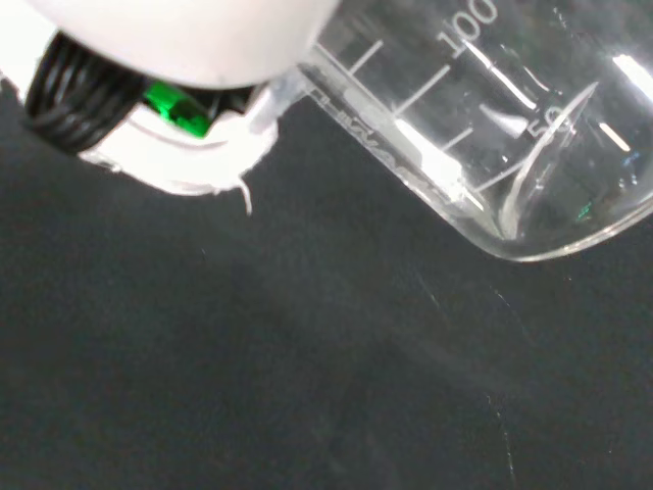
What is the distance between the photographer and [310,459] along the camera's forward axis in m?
0.23

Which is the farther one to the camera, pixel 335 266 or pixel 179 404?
pixel 335 266

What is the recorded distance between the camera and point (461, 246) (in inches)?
11.13

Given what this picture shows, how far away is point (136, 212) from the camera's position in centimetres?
23.4

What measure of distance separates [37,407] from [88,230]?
0.06 m

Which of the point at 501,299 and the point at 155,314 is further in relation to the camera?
the point at 501,299

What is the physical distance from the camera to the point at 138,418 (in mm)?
215

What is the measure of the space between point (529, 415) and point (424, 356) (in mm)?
55

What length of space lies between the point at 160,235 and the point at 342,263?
74 millimetres

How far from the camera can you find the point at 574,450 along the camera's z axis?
0.903 ft

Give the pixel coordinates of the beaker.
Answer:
[490,133]

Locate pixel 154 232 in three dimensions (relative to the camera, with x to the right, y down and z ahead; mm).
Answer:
(-66, -5, 235)

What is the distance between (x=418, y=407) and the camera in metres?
0.25

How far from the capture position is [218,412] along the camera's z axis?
22.5cm

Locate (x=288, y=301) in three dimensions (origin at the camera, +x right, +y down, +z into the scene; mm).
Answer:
(-16, 22, 246)

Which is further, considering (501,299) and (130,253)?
(501,299)

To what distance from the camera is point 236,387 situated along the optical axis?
23.0cm

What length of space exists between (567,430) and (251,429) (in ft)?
0.47
